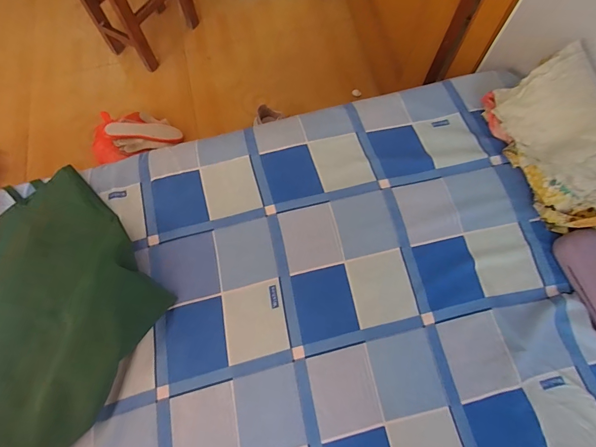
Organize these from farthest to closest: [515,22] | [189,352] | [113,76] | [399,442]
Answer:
[113,76], [515,22], [189,352], [399,442]

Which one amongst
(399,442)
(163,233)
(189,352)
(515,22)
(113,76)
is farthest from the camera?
(113,76)

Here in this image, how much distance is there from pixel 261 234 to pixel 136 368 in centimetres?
26.3

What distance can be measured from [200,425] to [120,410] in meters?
0.11

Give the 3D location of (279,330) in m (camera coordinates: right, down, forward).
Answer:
(-0.028, 0.157, 0.496)

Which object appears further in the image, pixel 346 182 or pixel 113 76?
pixel 113 76

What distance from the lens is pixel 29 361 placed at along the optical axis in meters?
0.47

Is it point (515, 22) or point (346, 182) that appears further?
point (515, 22)

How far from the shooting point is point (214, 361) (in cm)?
48.4

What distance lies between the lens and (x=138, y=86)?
1.29 m

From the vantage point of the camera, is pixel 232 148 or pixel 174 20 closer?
pixel 232 148

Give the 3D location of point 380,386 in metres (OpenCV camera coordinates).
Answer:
(0.112, 0.222, 0.465)

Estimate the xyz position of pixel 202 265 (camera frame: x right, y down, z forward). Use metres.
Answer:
(-0.151, 0.067, 0.535)

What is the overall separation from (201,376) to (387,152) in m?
0.46

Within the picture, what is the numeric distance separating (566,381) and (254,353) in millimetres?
420

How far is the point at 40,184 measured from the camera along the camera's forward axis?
591 mm

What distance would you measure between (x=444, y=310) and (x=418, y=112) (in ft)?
1.14

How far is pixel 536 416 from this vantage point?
0.44m

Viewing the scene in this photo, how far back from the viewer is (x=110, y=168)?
1.968 feet

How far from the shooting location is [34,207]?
22.39 inches

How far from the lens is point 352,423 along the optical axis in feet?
1.48

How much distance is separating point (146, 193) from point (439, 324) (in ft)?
1.69

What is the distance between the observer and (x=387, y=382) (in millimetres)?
466
